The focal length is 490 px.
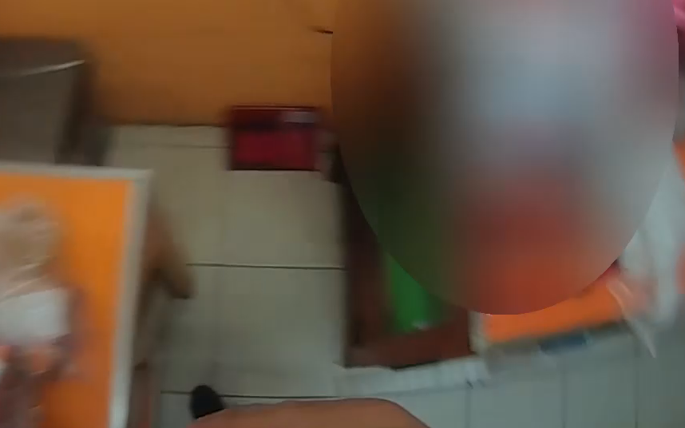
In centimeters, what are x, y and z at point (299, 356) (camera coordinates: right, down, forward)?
(-11.5, 44.3, 148.0)

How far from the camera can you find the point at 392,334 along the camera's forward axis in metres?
1.345

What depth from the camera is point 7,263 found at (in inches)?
17.22

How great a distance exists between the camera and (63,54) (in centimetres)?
101.6

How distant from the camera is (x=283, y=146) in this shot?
1.611 metres

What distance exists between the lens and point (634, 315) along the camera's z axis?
694 mm

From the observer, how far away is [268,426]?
38.3 cm

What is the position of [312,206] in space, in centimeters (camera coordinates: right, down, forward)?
(-9.2, -2.4, 150.4)

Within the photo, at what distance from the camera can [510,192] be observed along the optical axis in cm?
64.2

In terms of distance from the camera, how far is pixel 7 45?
93.4cm

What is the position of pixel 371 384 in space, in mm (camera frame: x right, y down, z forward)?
(110, 524, 1454)

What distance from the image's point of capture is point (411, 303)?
4.210 feet
